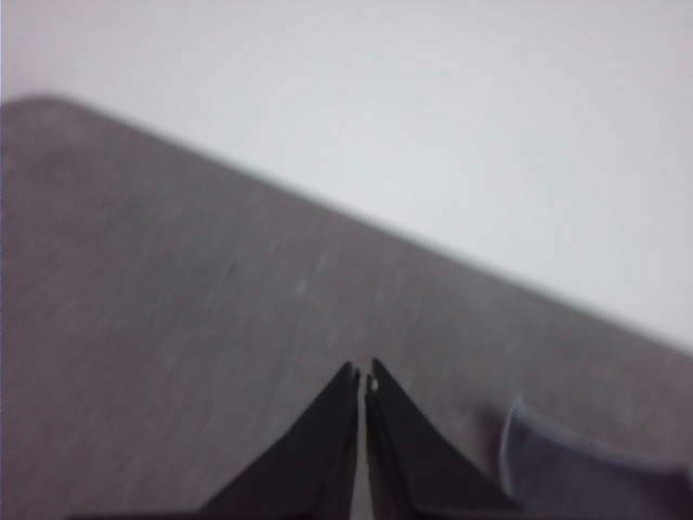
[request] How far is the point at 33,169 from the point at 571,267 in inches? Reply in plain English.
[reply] Around 29.6 inches, point to point.
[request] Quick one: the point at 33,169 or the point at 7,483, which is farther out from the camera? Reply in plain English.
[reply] The point at 33,169 lies farther out.
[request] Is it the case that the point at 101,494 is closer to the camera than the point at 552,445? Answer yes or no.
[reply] Yes
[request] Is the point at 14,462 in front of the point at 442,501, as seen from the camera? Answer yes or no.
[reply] No
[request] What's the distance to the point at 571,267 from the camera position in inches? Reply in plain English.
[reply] 31.6 inches, roughly.
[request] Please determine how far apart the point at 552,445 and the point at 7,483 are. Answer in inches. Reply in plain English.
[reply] Best guess: 18.3 inches.
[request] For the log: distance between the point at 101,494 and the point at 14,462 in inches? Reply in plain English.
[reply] Just about 2.1 inches.
